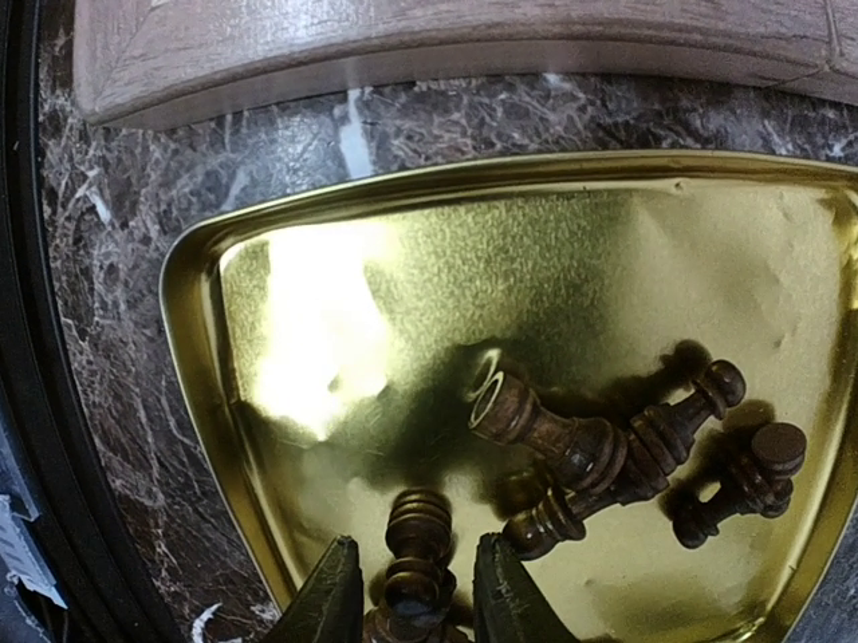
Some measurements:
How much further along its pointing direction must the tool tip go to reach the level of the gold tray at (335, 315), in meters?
Around 0.025m forward.
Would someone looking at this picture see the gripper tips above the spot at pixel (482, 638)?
Yes.
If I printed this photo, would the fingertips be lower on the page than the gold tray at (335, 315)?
Yes.
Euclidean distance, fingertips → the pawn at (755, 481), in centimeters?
It's 8.4cm.
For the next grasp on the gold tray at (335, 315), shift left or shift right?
For the gold tray at (335, 315), it's left.
